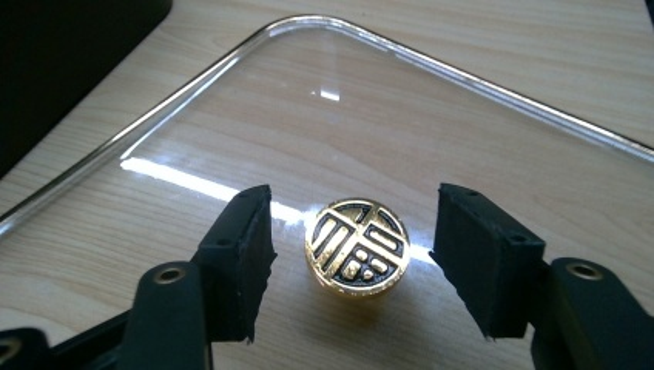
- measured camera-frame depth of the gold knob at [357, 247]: 112 mm
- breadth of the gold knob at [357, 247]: 34 mm
